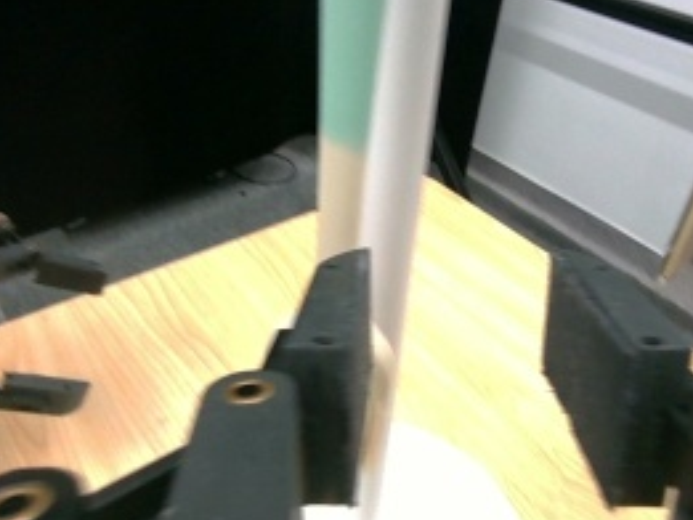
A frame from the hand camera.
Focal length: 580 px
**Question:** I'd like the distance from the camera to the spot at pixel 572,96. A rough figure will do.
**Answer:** 150 centimetres

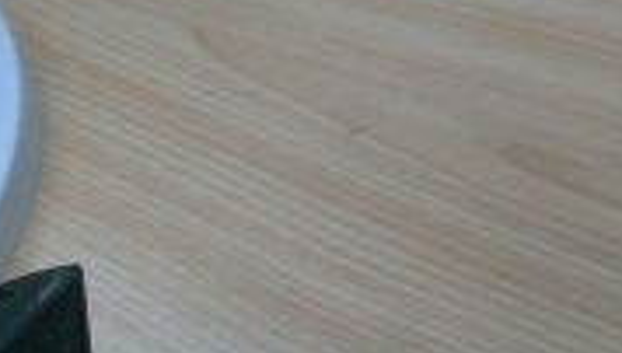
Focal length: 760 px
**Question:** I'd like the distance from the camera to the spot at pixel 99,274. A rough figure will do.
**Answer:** 16 centimetres

